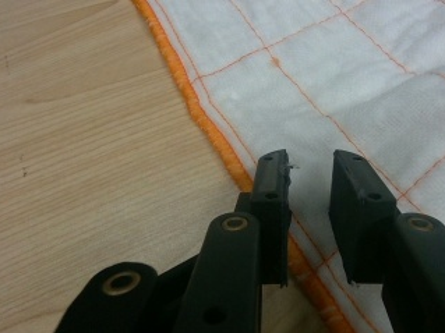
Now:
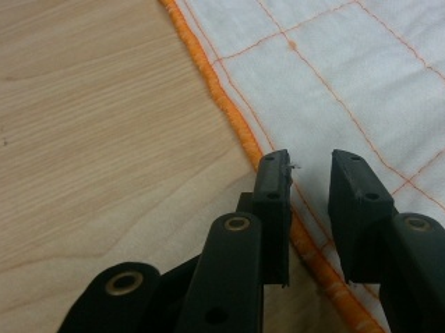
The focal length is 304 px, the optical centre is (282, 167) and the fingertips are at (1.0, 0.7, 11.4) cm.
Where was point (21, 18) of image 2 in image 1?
[43, 34]
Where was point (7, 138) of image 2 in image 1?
[27, 168]
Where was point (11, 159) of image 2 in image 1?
[31, 193]
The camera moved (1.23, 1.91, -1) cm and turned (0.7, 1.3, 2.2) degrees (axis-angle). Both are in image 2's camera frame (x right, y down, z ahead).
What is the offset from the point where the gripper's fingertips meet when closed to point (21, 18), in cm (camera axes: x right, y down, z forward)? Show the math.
In image 1: (43, 34)
Lens distortion: small
Corrected for the turn = (43, 34) rotated by (-0.7, -1.3, -2.2) degrees = (28, 45)
Parallax in y = 45 − 18 = 27 px
Pixels from centre = 45 − 167 = -122 px
Depth = (focal length × move down − pixels from centre × move ahead) / parallax = (304 × 1.91 − (-122) × (-1)) / 27 = (580.64 − 122) / 27 = 458.64 / 27 = 17.0 cm
Right of the camera = (x − centre x) × depth / focal length = (21 − 282) × 17.0 / 304 = -14.6 cm
Down from the camera = (y − centre y) × depth / focal length = (18 − 167) × 17.0 / 304 = -8.3 cm
Offset = (right, down, depth) − fingertips = (-14.6, -8.3, 17.0) − (1.0, 0.7, 11.4) = (-15.6, -9.0, 5.6) cm
Between the fingers? no
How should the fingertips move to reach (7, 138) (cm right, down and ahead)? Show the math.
In image 1: (27, 168)
Lens distortion: small
Corrected for the turn = (27, 168) rotated by (-0.7, -1.3, -2.2) degrees = (15, 182)
Parallax in y = 182 − 138 = 44 px
Pixels from centre = 182 − 167 = 15 px
Depth = (focal length × move down − pixels from centre × move ahead) / parallax = (304 × 1.91 − 15 × (-1)) / 44 = (580.64 − (-15)) / 44 = 595.64 / 44 = 13.5 cm
Right of the camera = (x − centre x) × depth / focal length = (7 − 282) × 13.5 / 304 = -12.2 cm
Down from the camera = (y − centre y) × depth / focal length = (138 − 167) × 13.5 / 304 = -1.3 cm
Offset = (right, down, depth) − fingertips = (-12.2, -1.3, 13.5) − (1.0, 0.7, 11.4) = (-13.2, -2.0, 2.1) cm
Between the fingers? no
